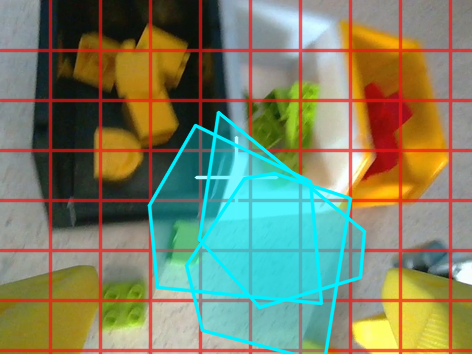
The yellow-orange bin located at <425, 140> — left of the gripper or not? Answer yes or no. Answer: no
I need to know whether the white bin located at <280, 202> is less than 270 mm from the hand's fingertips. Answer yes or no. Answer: yes
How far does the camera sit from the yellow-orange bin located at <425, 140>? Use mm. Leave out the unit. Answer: 310
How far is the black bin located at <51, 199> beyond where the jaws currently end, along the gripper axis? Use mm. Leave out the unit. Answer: 82
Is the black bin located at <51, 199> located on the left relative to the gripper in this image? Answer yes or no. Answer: yes
